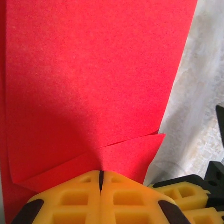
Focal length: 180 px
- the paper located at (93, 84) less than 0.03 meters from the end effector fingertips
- No
